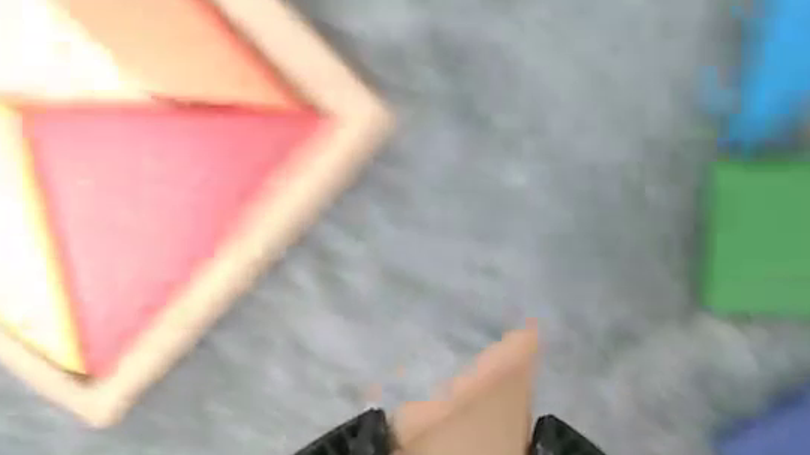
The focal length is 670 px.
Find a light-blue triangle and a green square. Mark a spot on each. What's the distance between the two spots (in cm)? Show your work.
Light-blue triangle: at (797, 53), depth ~ 14.8 cm
Green square: at (782, 238), depth ~ 16.4 cm
Difference across the image ~ 3.9 cm
Depth difference = 16.4 - 14.8 = 1.6 cm
Total distance = sqrt(difference across the image**2 + depth difference**2) = sqrt(3.9**2 + 1.6**2) = 4.2 cm
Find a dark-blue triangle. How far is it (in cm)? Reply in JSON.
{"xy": [797, 442], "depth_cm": 19.1}
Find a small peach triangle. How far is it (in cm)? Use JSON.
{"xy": [475, 421], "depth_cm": 13.1}
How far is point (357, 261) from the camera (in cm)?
17.6
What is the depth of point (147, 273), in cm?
17.1
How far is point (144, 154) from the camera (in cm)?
15.7
